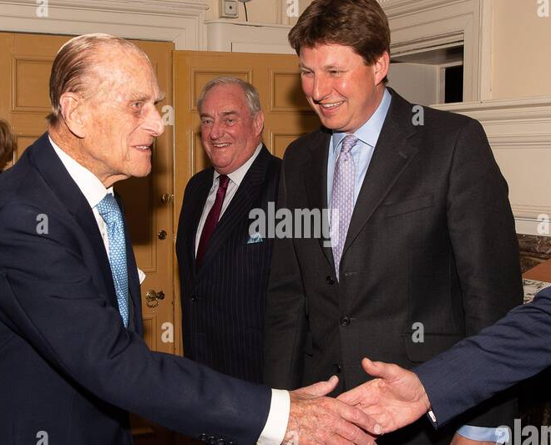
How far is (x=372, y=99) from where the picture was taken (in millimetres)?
2433

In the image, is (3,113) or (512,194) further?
(3,113)

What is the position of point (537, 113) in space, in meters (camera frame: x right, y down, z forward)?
(1.05, -0.43, 3.37)

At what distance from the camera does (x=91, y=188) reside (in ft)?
6.34

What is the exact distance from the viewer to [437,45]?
4286mm

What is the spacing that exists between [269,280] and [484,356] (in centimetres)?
93

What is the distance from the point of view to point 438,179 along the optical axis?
2.26 meters

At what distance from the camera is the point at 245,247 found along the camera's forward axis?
3135mm

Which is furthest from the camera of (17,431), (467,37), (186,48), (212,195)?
(186,48)

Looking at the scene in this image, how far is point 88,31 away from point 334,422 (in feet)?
11.6

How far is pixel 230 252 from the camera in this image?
3151 millimetres

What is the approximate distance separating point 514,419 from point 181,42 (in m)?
3.37

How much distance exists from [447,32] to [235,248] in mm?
1747

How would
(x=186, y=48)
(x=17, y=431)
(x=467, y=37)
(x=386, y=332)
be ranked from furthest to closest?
(x=186, y=48) > (x=467, y=37) > (x=386, y=332) > (x=17, y=431)

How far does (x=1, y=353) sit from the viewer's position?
70.0 inches

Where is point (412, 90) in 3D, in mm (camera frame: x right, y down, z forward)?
(771, -738, 4741)

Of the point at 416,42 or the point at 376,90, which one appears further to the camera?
the point at 416,42

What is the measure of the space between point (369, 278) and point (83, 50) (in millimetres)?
927

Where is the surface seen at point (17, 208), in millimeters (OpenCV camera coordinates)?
(-531, -28, 1751)

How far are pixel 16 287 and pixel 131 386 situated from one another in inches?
12.3

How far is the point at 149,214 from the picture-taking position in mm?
5018

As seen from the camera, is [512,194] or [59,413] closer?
[59,413]

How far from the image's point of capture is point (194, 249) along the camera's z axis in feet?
11.1
